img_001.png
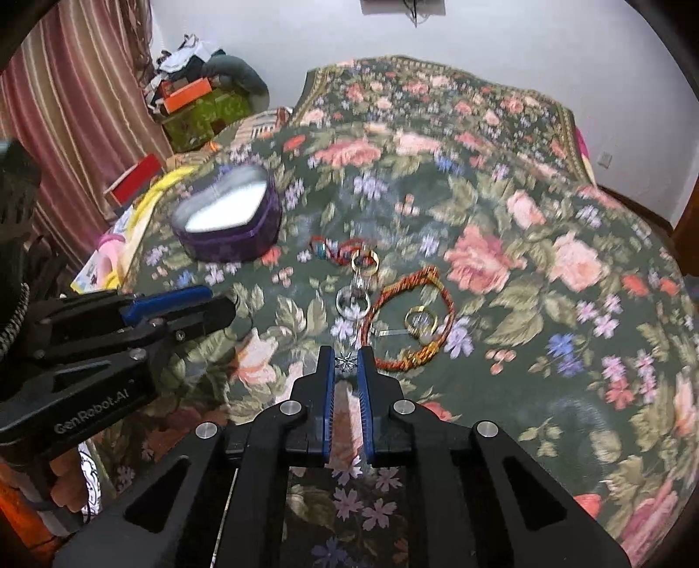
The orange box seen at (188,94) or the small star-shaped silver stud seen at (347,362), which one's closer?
The small star-shaped silver stud.
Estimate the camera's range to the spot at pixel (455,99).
Approximately 47.1cm.
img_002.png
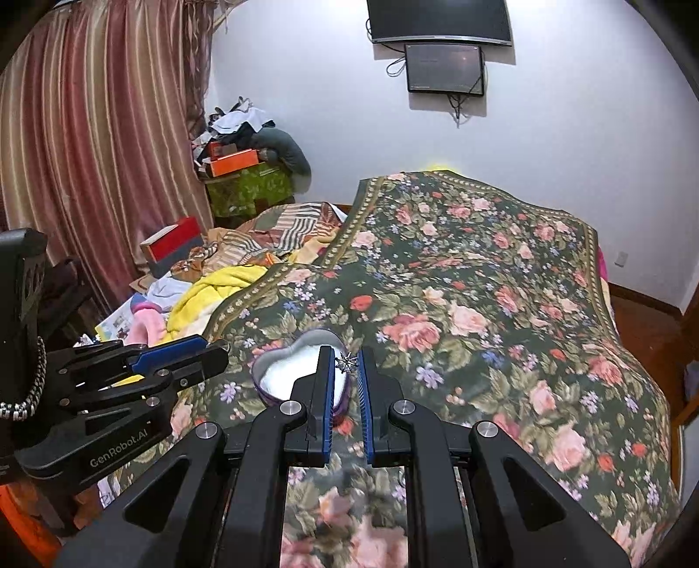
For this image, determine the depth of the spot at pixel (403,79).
Approximately 107.3cm.
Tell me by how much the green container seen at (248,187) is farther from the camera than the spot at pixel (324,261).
Approximately 84.2cm.
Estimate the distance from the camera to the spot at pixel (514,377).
Approximately 22.1cm.
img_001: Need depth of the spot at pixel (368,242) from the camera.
Approximately 19.3cm.
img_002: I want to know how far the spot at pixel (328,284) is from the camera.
Approximately 38.3cm.
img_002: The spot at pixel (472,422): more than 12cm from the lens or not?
Yes.
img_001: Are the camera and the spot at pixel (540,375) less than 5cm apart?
No.
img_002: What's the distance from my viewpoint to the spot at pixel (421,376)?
Approximately 24.6cm.
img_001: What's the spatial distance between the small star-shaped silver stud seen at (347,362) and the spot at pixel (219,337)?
Approximately 8.3cm.
